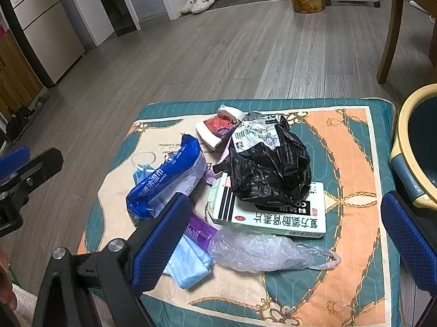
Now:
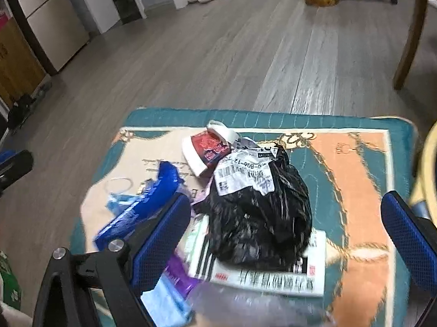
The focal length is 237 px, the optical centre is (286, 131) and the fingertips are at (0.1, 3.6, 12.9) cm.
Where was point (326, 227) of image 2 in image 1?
[323, 181]
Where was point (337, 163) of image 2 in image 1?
[328, 133]
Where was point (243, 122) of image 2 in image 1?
[248, 107]
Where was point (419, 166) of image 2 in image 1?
[396, 132]
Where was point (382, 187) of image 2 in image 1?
[367, 149]
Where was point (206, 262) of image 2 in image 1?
[227, 207]
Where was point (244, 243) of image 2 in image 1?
[259, 185]
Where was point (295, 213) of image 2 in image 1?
[298, 157]
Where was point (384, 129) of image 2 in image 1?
[365, 105]
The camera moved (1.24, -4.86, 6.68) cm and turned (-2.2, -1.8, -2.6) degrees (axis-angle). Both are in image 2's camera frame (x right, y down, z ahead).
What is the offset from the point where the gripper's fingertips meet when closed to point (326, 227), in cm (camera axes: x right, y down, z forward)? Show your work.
Match in image 1: (323, 181)
Lens distortion: too large to triangulate
Depth by eye ≈ 24.6 cm
Right of the camera ≈ 4.5 cm
Down from the camera ≈ 10.7 cm
Offset = (right, down, depth) - fingertips = (4.5, 10.7, 24.6) - (0.1, 3.6, 12.9) = (4.4, 7.1, 11.7) cm
If I closed now, would that point be between the fingertips? no
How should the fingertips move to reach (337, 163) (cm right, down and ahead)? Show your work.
Match in image 1: (328, 133)
Lens distortion: small
Corrected for the turn = (328, 133) rotated by (2.2, 1.8, 2.6) degrees = (336, 126)
Shift in y = 126 - 163 = -37 px
Pixels from centre = 126 - 131 = -5 px
Depth = (focal length * move down - pixels from centre * move ahead) / shift = (237 * (-4.86) - (-5) * 6.68) / (-37) = (-1151.82 - (-33.4)) / (-37) = -1118.42 / (-37) = 30.2 cm
Right of the camera ≈ 6.7 cm
Down from the camera ≈ 4.2 cm
Offset = (right, down, depth) - fingertips = (6.7, 4.2, 30.2) - (0.1, 3.6, 12.9) = (6.6, 0.6, 17.3) cm
If I closed now, would that point be between the fingertips? no
